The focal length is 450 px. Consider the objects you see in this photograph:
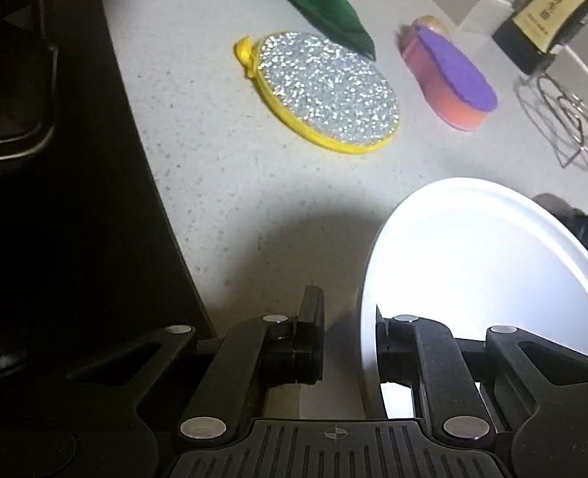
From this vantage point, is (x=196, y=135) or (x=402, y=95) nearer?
(x=196, y=135)

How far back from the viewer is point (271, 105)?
0.264 m

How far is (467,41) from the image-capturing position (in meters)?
0.499

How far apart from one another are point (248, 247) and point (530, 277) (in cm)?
13.0

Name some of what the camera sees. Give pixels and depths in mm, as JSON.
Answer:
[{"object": "pale desk", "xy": [190, 48], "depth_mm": 265}, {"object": "white plate", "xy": [487, 267], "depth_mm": 183}]

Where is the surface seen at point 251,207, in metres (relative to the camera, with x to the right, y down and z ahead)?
(-0.021, -0.016, 0.222)

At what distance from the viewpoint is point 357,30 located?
326mm

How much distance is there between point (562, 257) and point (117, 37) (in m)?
0.273

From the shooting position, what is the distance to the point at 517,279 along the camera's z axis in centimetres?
18.2

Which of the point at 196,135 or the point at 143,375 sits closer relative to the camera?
the point at 143,375

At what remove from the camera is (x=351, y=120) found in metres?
0.282

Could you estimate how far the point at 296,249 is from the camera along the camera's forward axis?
221 mm

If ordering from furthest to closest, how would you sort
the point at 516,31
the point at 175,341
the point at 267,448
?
the point at 516,31 > the point at 175,341 > the point at 267,448

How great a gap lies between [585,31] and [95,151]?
70.2 cm

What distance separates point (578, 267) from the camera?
0.565 ft

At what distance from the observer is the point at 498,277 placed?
0.603 feet

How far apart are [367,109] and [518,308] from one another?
0.174m

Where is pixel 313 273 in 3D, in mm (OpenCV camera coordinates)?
(9, 17, 217)
